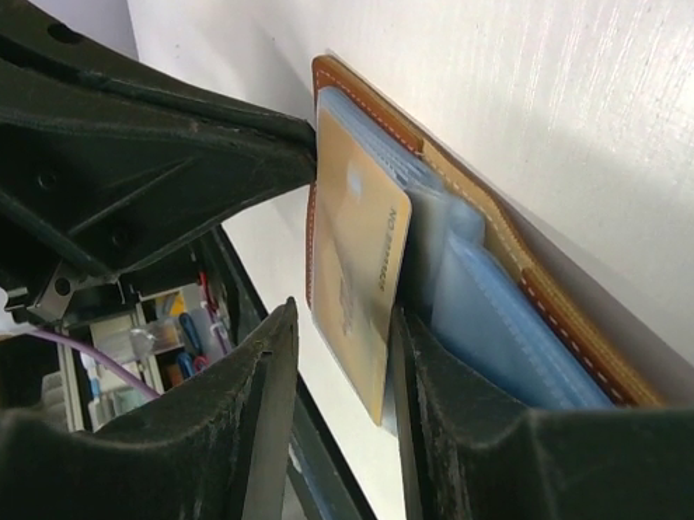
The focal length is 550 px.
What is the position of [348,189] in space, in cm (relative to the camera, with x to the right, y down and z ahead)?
(0.0, -1.9, 14.6)

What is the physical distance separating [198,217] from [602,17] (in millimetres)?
138

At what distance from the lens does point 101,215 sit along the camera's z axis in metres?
0.173

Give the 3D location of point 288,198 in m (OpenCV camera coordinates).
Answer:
(-0.025, -0.027, 0.238)

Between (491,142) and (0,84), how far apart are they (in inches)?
4.77

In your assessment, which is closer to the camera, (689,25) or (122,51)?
(689,25)

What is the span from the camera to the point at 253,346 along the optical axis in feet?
0.367

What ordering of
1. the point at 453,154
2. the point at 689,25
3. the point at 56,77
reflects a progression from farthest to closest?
the point at 56,77
the point at 453,154
the point at 689,25

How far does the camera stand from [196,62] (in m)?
0.334

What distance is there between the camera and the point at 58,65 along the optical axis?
0.151 m

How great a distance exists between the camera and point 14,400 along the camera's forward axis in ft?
8.165

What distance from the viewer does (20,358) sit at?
2.608m

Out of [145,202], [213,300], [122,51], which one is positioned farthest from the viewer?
[122,51]

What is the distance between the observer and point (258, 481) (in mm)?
94

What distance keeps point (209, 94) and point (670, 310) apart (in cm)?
13.7

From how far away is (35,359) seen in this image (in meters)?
2.632

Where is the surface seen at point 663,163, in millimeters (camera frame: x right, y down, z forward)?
(43, -13, 72)

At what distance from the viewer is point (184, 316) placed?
0.875 meters

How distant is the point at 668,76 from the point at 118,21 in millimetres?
679

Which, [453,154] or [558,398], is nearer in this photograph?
[558,398]

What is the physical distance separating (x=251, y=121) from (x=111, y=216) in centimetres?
5.7

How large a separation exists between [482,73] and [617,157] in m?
0.033

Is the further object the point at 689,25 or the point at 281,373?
the point at 281,373
